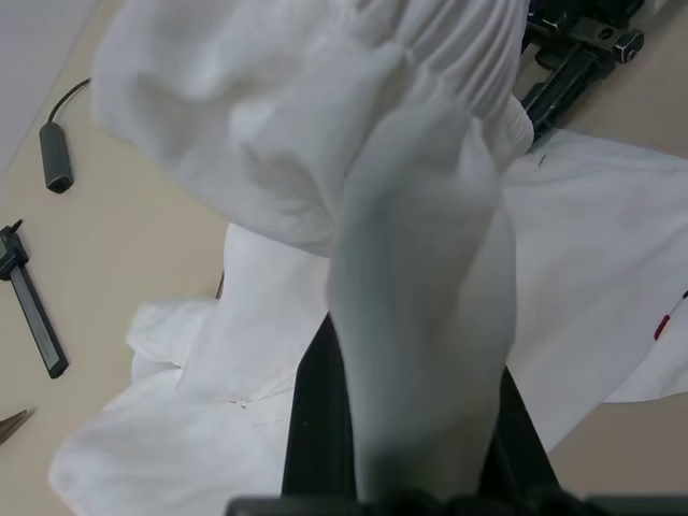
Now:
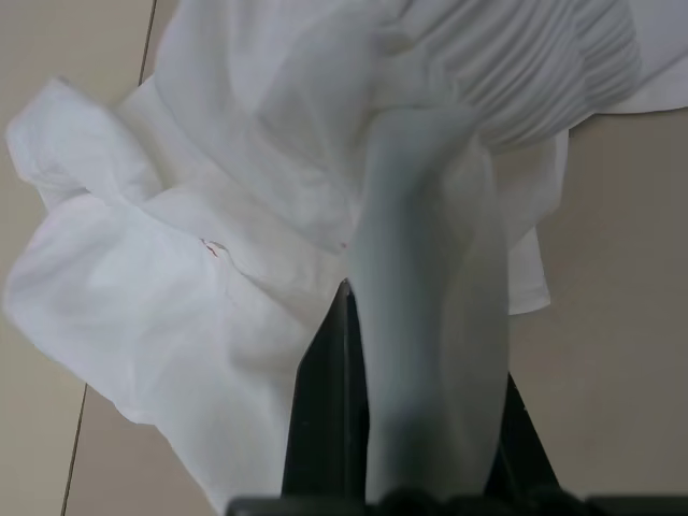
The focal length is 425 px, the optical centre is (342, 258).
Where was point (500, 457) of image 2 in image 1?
on the gripper
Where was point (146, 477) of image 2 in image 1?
out of view
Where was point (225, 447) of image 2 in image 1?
out of view
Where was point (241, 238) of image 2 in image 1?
hidden
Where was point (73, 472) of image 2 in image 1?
out of view
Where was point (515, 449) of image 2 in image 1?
on the gripper
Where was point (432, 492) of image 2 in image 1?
on the gripper
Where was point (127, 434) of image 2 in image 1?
out of view
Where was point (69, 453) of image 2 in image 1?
out of view
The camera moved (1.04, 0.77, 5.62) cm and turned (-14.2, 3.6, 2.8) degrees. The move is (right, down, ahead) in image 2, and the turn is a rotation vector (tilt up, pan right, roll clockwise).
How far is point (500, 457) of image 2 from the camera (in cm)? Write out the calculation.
Same point in image 1: it moves with the camera, so can't triangulate
Depth ≈ 6.6 cm
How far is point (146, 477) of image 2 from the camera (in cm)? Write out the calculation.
Same point in image 1: out of view, so can't triangulate
Depth ≈ 20.6 cm
